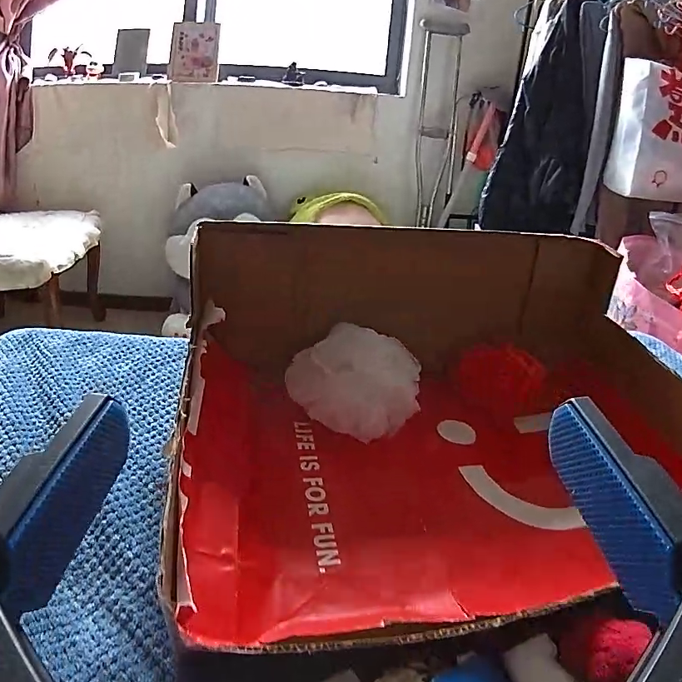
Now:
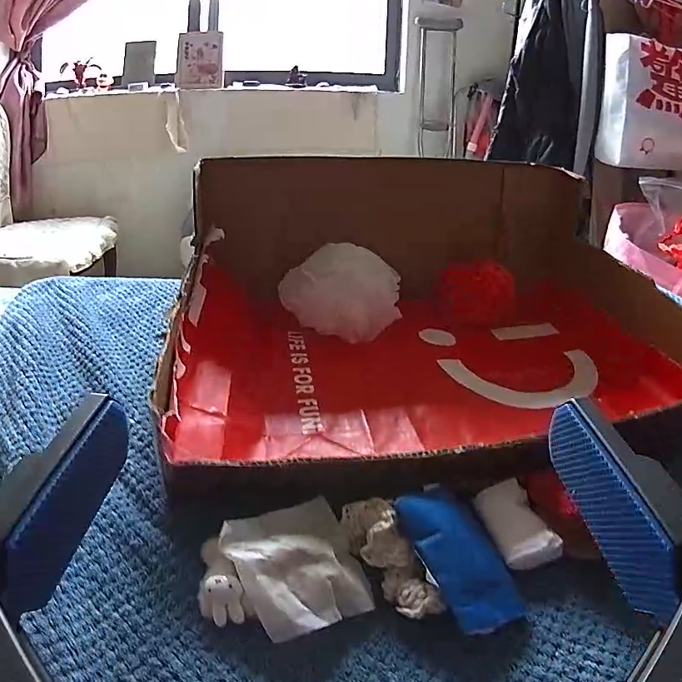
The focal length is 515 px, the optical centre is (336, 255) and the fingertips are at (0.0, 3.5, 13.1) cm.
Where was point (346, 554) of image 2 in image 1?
out of view
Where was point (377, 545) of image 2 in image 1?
out of view
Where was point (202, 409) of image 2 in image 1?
[210, 553]
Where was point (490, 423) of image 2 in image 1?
[520, 558]
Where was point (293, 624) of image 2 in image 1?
out of view
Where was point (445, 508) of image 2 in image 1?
out of view
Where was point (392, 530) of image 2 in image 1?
out of view
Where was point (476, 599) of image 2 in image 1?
out of view
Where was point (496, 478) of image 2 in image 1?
[528, 633]
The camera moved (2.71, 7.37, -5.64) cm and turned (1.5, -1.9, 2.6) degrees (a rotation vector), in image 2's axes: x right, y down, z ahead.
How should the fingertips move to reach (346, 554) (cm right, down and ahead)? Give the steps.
Match in image 1: out of view, so can't triangulate
Depth: about 19.9 cm
Right of the camera: about 0.5 cm
Down from the camera: about 13.2 cm
Offset = (right, down, depth) - fingertips = (0.5, 13.2, 19.9) - (0.0, 3.5, 13.1) = (0.5, 9.7, 6.8) cm
Between the fingers? no
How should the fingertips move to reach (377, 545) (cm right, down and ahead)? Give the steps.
Match in image 1: out of view, so can't triangulate
Depth: about 19.7 cm
Right of the camera: about 1.8 cm
Down from the camera: about 12.5 cm
Offset = (right, down, depth) - fingertips = (1.8, 12.5, 19.7) - (0.0, 3.5, 13.1) = (1.8, 9.0, 6.6) cm
Between the fingers? no
